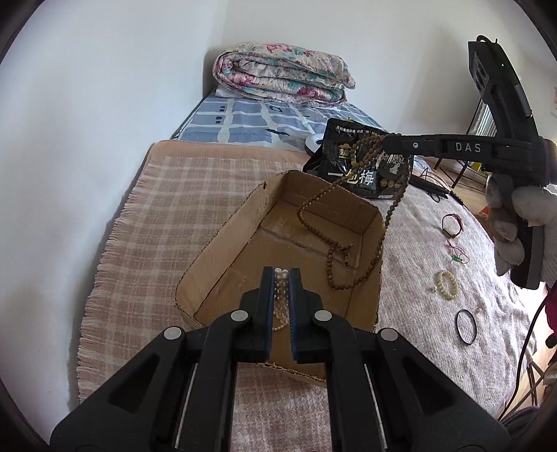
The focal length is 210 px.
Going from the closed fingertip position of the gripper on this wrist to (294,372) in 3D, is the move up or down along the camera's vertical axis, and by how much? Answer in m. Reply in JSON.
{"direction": "down", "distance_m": 0.079}

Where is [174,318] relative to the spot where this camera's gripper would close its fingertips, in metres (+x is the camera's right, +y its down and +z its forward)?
(-0.113, 0.073, 0.064)

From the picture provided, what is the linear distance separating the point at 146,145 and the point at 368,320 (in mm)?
509

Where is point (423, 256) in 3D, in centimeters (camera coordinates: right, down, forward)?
(27.4, 7.1, 33.7)

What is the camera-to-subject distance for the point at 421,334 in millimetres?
219

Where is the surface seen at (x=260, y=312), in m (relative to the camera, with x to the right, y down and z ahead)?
(-0.008, 0.040, 0.085)

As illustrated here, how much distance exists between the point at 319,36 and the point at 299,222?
151.2cm

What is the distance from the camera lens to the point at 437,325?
0.758 feet

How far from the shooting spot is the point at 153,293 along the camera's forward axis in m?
0.208

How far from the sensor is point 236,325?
73mm

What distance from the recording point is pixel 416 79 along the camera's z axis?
4.286 feet

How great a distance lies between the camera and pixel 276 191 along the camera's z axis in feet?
1.094

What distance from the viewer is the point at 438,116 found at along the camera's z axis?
5.102 feet

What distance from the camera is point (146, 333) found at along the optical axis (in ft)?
0.564

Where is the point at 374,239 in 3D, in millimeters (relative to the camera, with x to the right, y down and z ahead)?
(135, 30, 284)

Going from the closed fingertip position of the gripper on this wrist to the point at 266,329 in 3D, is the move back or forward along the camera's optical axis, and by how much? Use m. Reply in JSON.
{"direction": "back", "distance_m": 0.054}

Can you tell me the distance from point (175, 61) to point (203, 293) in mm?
610

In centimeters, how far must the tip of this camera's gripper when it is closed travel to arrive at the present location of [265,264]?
14.1

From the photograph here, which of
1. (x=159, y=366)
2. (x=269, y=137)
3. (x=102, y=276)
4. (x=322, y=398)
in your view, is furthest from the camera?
(x=269, y=137)

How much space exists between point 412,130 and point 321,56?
1.384 meters

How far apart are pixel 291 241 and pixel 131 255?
22.6 cm

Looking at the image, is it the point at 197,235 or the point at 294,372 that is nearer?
the point at 294,372

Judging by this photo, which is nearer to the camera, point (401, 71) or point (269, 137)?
point (269, 137)

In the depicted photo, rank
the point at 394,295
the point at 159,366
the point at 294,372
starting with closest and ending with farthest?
the point at 159,366 < the point at 294,372 < the point at 394,295

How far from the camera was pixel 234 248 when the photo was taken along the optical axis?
25.5cm

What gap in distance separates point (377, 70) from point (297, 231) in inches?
67.58
